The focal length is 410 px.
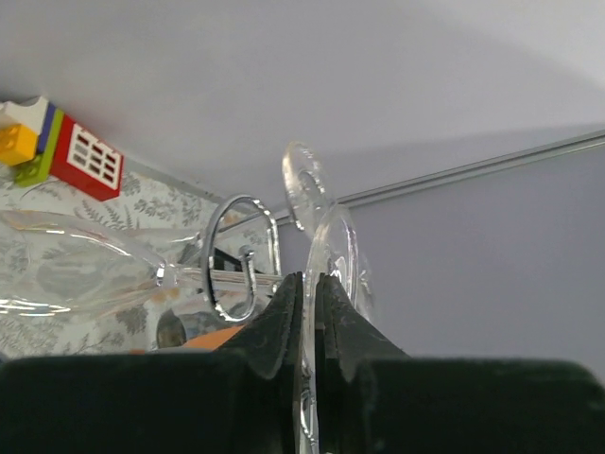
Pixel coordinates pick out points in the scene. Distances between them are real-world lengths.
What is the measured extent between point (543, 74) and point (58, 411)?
722mm

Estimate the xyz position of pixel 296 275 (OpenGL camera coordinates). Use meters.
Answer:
(-0.002, -0.016, -0.137)

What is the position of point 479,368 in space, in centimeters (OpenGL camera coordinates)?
(1.4, -1.1, -3.2)

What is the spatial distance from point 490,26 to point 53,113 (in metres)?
0.509

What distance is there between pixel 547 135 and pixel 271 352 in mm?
978

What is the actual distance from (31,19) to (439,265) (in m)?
0.886

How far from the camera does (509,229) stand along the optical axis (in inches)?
36.88

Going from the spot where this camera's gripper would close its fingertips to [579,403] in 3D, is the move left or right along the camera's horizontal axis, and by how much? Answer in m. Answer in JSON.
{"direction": "right", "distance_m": 0.017}

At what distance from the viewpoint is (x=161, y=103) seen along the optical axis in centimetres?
50.2

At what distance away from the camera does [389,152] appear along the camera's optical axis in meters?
0.798

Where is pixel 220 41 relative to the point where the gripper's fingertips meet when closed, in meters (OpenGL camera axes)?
(-0.086, 0.207, -0.263)

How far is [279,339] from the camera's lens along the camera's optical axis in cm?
8.5

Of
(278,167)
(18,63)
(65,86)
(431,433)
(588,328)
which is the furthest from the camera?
(588,328)

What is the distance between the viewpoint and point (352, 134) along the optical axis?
2.251ft

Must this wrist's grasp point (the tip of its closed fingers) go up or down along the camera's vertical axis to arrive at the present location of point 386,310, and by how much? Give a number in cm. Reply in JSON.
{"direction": "down", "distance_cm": 18.9}

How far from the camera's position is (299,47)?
442 mm

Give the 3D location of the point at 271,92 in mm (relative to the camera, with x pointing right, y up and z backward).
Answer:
(-38, 171, -519)

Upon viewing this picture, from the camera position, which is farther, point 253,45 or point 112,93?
point 112,93

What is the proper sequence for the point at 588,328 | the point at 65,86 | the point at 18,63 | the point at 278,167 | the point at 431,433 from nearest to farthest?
the point at 431,433 → the point at 18,63 → the point at 65,86 → the point at 278,167 → the point at 588,328

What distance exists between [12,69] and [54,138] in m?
0.078

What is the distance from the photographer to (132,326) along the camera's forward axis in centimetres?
54.8

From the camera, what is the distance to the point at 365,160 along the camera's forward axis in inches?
32.27

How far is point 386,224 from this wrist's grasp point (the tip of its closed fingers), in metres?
0.914

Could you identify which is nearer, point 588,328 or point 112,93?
point 112,93

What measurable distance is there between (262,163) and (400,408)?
72.2 centimetres

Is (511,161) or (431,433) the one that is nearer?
(431,433)

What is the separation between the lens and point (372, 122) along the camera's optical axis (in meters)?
0.658
